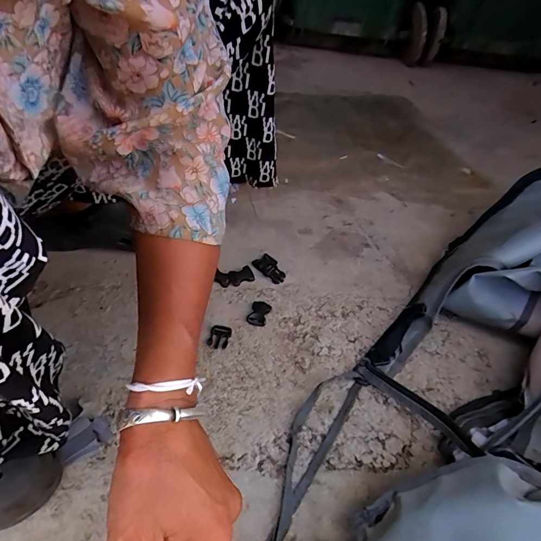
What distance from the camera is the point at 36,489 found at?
12.56 inches

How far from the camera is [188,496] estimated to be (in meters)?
0.21

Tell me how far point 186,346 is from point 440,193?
27.14 inches

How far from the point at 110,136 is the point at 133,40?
0.211 feet

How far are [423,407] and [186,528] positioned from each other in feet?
0.94

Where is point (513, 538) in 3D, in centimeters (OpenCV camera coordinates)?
(16.9, 18.7, 25.9)

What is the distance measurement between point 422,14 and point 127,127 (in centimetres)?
116.5

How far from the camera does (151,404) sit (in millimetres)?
223

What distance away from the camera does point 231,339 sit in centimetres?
47.7

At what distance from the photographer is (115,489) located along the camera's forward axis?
0.20m

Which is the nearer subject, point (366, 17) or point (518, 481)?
point (518, 481)

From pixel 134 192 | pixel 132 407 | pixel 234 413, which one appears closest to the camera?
pixel 132 407

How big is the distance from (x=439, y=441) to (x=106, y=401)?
14.64 inches

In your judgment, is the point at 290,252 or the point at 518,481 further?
the point at 290,252

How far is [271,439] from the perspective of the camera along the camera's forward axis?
40.1 cm

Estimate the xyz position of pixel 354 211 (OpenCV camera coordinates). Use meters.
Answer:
(0.158, -0.111, 0.696)

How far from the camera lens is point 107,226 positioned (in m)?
0.53

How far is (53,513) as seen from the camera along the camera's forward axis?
1.138 feet

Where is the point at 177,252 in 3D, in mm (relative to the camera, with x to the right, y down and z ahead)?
(-67, -13, 269)

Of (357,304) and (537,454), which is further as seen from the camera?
(357,304)

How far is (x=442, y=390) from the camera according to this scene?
1.502 ft

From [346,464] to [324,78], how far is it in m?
1.14

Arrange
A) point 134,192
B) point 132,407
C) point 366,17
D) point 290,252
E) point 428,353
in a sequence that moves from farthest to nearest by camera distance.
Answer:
point 366,17, point 290,252, point 428,353, point 134,192, point 132,407
